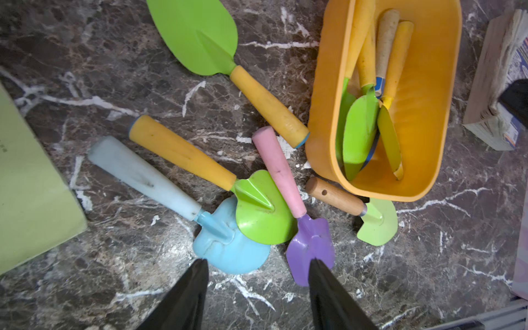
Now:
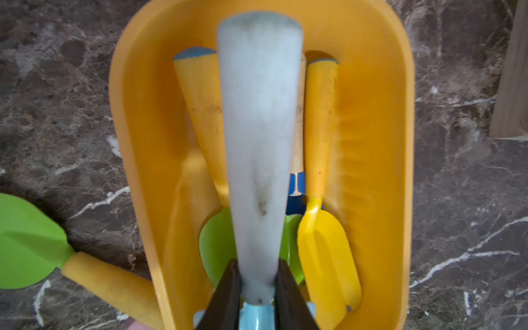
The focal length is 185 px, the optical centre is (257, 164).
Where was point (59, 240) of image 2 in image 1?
[228, 54]
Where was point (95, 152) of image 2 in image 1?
[271, 11]
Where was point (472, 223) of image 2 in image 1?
[449, 179]
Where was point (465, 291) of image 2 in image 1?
[441, 231]
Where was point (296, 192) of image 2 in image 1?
[379, 90]
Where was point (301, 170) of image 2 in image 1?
[384, 78]
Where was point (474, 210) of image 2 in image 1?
[451, 170]
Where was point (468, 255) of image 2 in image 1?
[445, 202]
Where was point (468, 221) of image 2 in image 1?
[448, 176]
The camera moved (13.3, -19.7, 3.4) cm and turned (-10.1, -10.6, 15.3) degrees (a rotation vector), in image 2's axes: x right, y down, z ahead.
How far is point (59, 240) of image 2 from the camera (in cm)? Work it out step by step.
Match in image 1: (228, 54)
Lens distortion: small, but non-square pixels can throw off triangulation
Depth ≈ 15.0 cm
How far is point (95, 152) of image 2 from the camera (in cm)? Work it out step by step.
Match in image 1: (271, 11)
Lens distortion: small, but non-square pixels can throw off triangulation
Depth ≈ 14.7 cm
